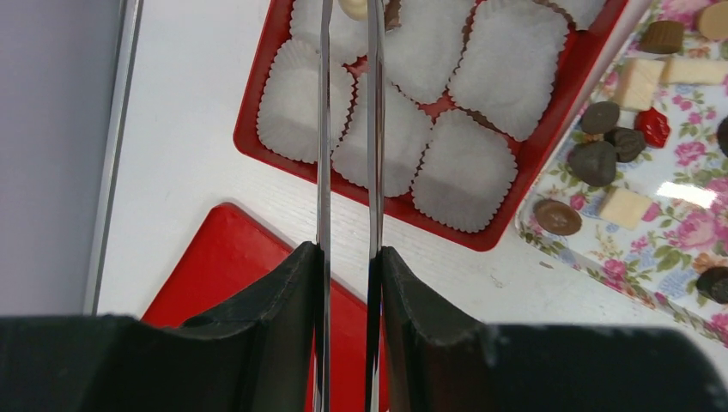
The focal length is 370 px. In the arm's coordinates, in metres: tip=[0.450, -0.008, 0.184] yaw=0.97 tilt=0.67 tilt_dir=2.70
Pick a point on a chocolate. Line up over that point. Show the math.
Chocolate: at (592, 156)
Spot straight below the gripper: (382, 186)
Offset right in the picture: about 0.153 m
Offset up in the picture: about 0.028 m
Picture right, in the arm's axes = (cos(yaw), sin(yaw)) = (cos(0.97), sin(0.97)) = (0.565, 0.825)
Picture up, in the arm's axes = (-sin(yaw), cos(yaw)) = (-0.825, 0.565)
Move = offset right * picture right + offset up * picture up = 0.153 * (0.565, 0.825) + 0.028 * (-0.825, 0.565) = (0.063, 0.142) m
New position = tip + move = (0.450, -0.008) + (0.063, 0.142) = (0.513, 0.134) m
Length of the move = sqrt(0.063^2 + 0.142^2) = 0.155 m
Lined up to begin with (within 0.02 m)? 0.155 >= 0.02, so no
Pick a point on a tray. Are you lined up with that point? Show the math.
Tray: at (585, 43)
Spot straight below the gripper: (382, 186)
Offset right in the picture: about 0.135 m
Offset up in the picture: about 0.104 m
Picture right, in the arm's axes = (cos(yaw), sin(yaw)) = (cos(0.97), sin(0.97)) = (0.565, 0.825)
Picture up, in the arm's axes = (-sin(yaw), cos(yaw)) = (-0.825, 0.565)
Move = offset right * picture right + offset up * picture up = 0.135 * (0.565, 0.825) + 0.104 * (-0.825, 0.565) = (-0.010, 0.170) m
New position = tip + move = (0.450, -0.008) + (-0.010, 0.170) = (0.440, 0.162) m
Length of the move = sqrt((-0.010)^2 + 0.170^2) = 0.170 m
Lined up (within 0.02 m)? 0.170 >= 0.02, so no
